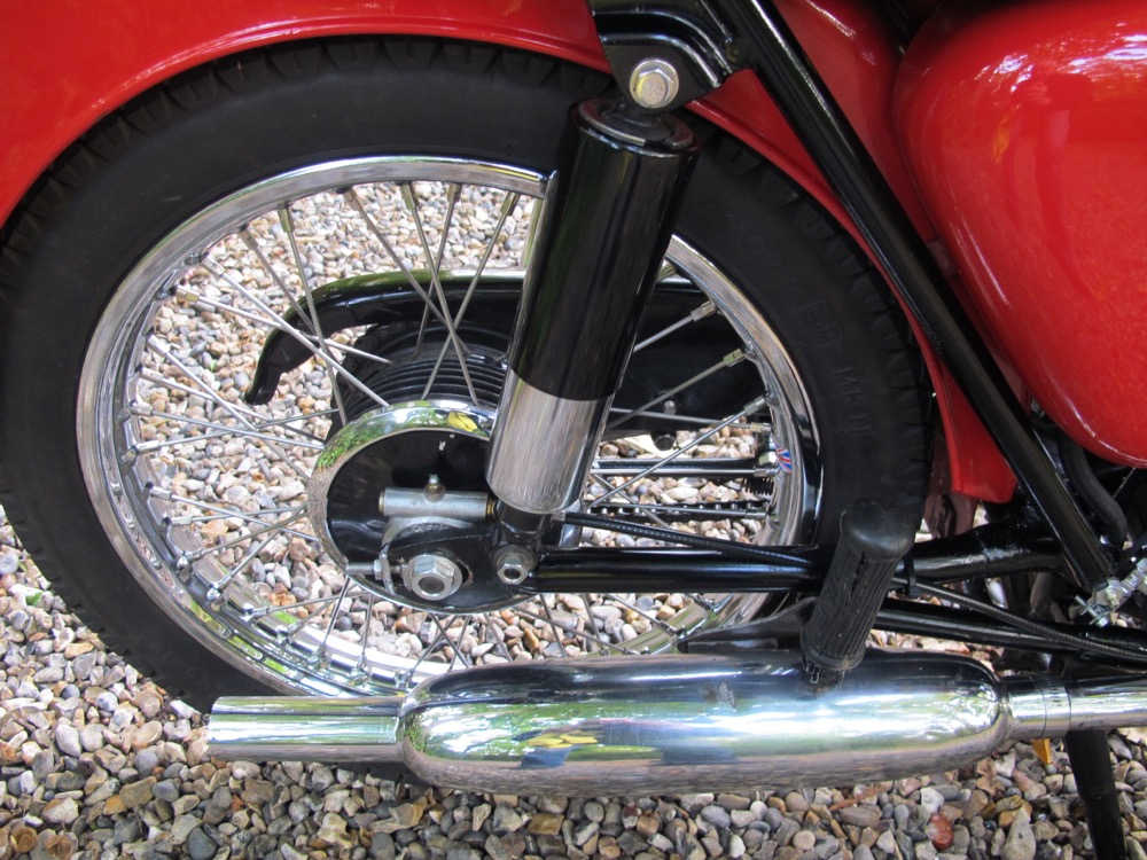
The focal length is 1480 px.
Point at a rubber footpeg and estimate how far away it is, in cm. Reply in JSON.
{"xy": [856, 586], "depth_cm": 73.7}
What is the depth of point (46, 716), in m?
1.02
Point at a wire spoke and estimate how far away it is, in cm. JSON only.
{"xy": [313, 310], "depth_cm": 87.7}
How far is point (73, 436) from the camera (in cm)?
81.7
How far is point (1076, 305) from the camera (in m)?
0.69
